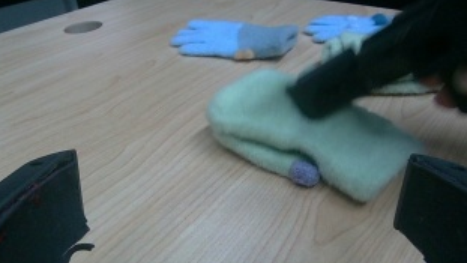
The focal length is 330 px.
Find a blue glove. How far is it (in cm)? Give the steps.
Location: (238, 41)
Edges: (175, 36), (293, 44)
Size in pixels = √((293 - 175)² + (44 - 36)²) = 118 px
Physical size ≈ 12.6 cm
Distance from the camera = focal length × physical size / size in pixels = 330 × 12.6 / 118 = 35.2 cm
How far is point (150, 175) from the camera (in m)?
0.19
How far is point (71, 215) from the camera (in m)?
0.08
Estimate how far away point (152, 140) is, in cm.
21.9
